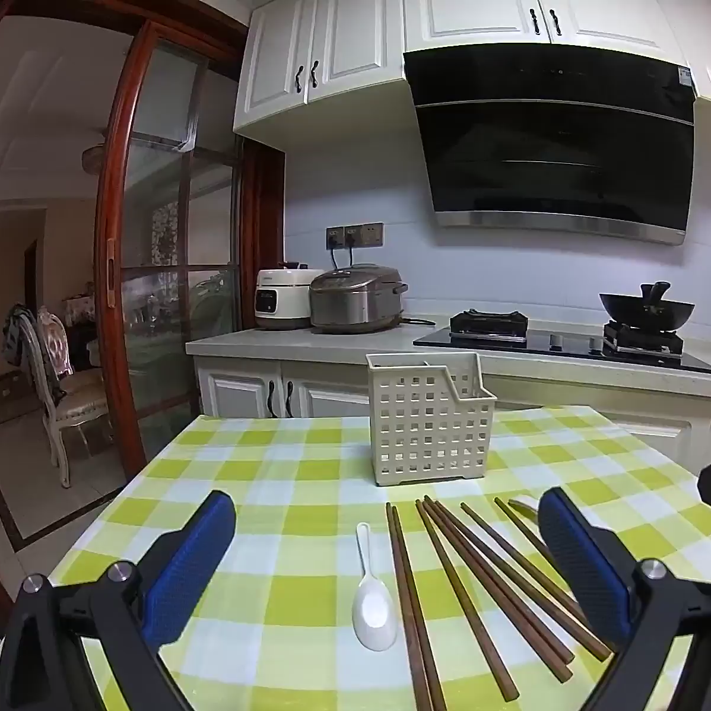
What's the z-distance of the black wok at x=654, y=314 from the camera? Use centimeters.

74.1 cm

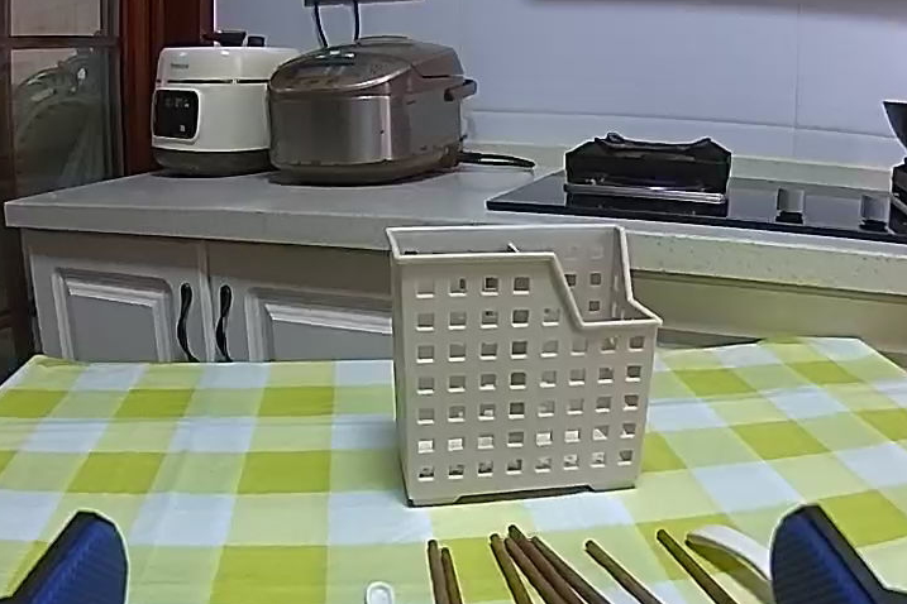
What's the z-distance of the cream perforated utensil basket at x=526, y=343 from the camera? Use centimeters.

41.8 cm

